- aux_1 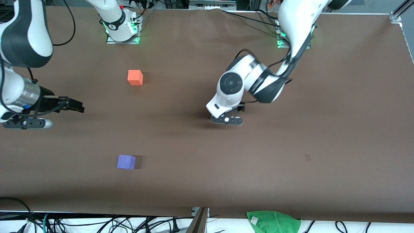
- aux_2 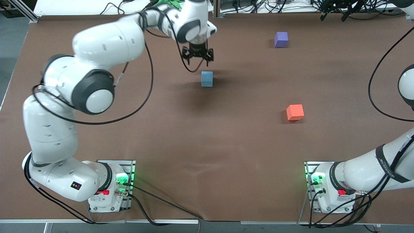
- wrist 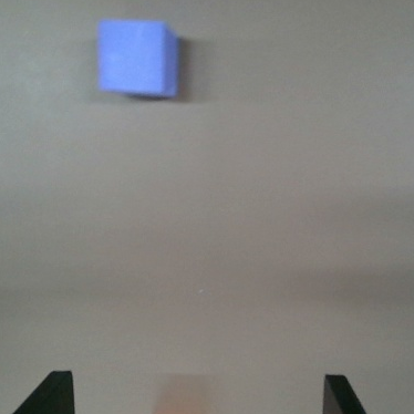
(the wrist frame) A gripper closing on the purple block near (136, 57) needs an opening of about 3.1 inches.
